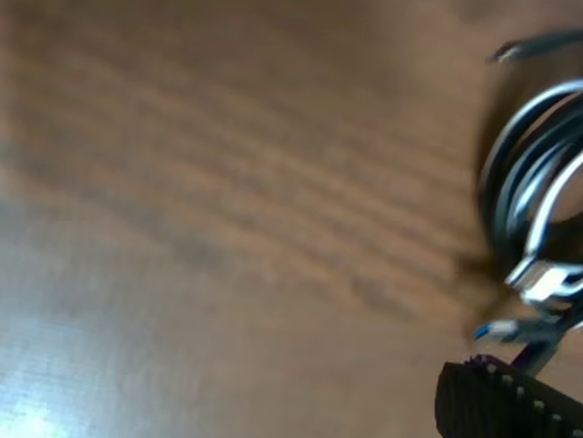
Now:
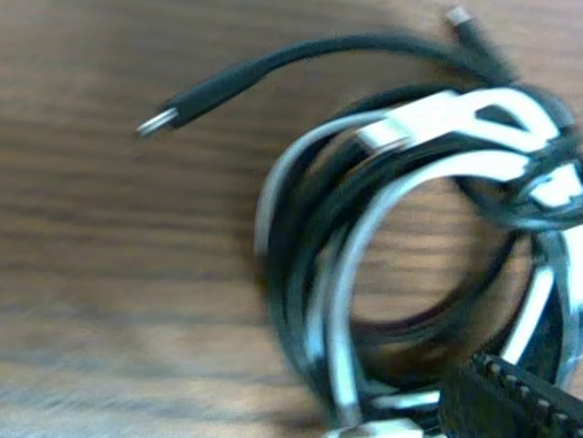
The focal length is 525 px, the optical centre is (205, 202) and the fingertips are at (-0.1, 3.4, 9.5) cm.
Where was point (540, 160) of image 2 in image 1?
out of view
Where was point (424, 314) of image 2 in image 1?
[569, 215]
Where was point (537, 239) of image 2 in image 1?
out of view
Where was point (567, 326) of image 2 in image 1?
out of view
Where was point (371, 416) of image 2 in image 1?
[543, 260]
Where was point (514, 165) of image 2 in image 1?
out of view
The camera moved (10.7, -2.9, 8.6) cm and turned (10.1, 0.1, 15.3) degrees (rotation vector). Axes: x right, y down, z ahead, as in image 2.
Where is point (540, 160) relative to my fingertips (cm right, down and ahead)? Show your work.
In image 1: out of view, so can't triangulate
Estimated depth ≈ 13.0 cm
Right of the camera = (x - centre x) · depth / focal length = (540 - 205) · 13.0 / 525 = 8.3 cm
Down from the camera = (y - centre y) · depth / focal length = (160 - 202) · 13.0 / 525 = -1.0 cm
From the fingertips = (right, down, depth) - fingertips = (8.3, -1.0, 13.0) - (-0.1, 3.4, 9.5) = (8.4, -4.4, 3.5) cm
Between the fingers? no
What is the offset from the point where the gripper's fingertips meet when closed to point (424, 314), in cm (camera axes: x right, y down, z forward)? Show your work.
In image 1: (569, 215)
Lens distortion: small
With the camera's turn undone = (569, 215) rotated by (-10.1, -0.1, -15.3) degrees = (572, 210)
Parallax in x = 572 - 424 = 148 px
Pixels from centre = 572 - 205 = 367 px
Depth = (focal length · move right - pixels from centre · move ahead) / parallax = (525 · 10.7 - 367 · 8.6) / 148 = (5617.5 - 3156.2) / 148 = 2461.3 / 148 = 16.6 cm
Right of the camera = (x - centre x) · depth / focal length = (424 - 205) · 16.6 / 525 = 6.9 cm
Down from the camera = (y - centre y) · depth / focal length = (314 - 202) · 16.6 / 525 = 3.5 cm
From the fingertips = (right, down, depth) - fingertips = (6.9, 3.5, 16.6) - (-0.1, 3.4, 9.5) = (7.0, 0.1, 7.1) cm
Between the fingers? no
